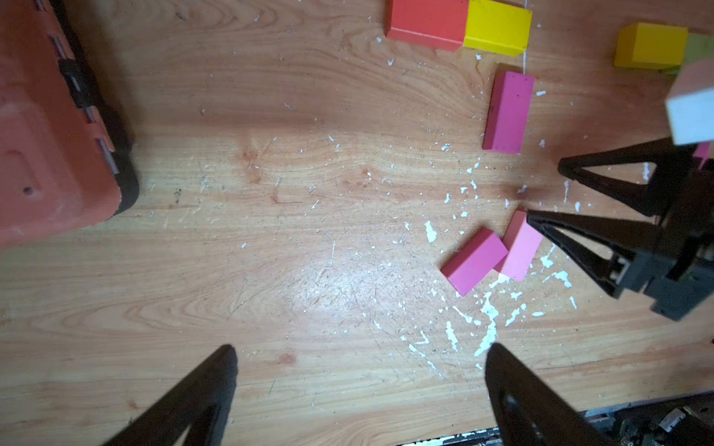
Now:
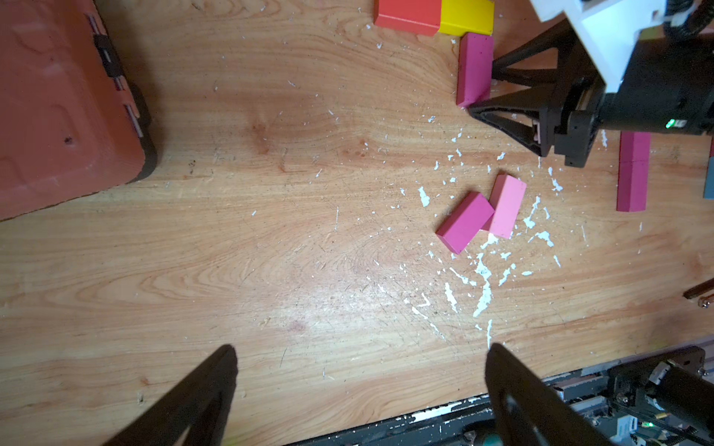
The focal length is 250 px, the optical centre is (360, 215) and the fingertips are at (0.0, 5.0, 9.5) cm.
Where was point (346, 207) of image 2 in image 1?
[344, 241]
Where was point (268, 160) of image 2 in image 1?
[260, 189]
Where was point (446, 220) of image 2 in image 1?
[454, 258]
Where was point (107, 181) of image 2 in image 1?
[78, 225]
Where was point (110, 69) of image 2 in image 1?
[79, 99]
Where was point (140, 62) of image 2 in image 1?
[119, 81]
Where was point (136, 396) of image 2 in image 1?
[125, 417]
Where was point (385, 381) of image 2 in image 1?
[376, 414]
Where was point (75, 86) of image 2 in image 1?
[32, 129]
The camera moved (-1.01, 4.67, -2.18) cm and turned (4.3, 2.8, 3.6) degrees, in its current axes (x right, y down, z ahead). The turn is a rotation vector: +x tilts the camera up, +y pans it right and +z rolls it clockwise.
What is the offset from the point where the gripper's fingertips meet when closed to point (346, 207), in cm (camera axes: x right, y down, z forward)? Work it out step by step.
Same point in image 1: (344, 241)
Lens distortion: small
Without the rotation = (344, 241) rotated by (-4.3, -2.8, -3.6) degrees = (334, 262)
Shift in y = 262 - 207 = 55 px
Pixels from centre = 262 - 215 = 47 px
Depth = (focal length * move down - pixels from centre * move ahead) / shift = (250 * 4.67 - 47 * (-2.18)) / 55 = (1167.5 - (-102.46)) / 55 = 1269.96 / 55 = 23.1 cm
Right of the camera = (x - centre x) * depth / focal length = (346 - 360) * 23.1 / 250 = -1.3 cm
Down from the camera = (y - centre y) * depth / focal length = (207 - 215) * 23.1 / 250 = -0.7 cm
From the fingertips = (right, down, depth) - fingertips = (-1.3, -0.7, 23.1) - (0.0, 5.0, 9.5) = (-1.3, -5.7, 13.6) cm
Between the fingers? no
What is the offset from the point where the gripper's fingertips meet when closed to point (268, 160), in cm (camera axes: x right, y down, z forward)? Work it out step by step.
Same point in image 1: (260, 189)
Lens distortion: small
Without the rotation = (260, 189) rotated by (-4.3, -2.8, -3.6) degrees = (245, 214)
Shift in y = 214 - 160 = 54 px
Pixels from centre = 214 - 215 = -1 px
Depth = (focal length * move down - pixels from centre * move ahead) / shift = (250 * 4.67 - (-1) * (-2.18)) / 54 = (1167.5 - 2.18) / 54 = 1165.32 / 54 = 21.6 cm
Right of the camera: about -8.0 cm
Down from the camera: about -4.6 cm
From the fingertips = (right, down, depth) - fingertips = (-8.0, -4.6, 21.6) - (0.0, 5.0, 9.5) = (-8.0, -9.6, 12.1) cm
Between the fingers? no
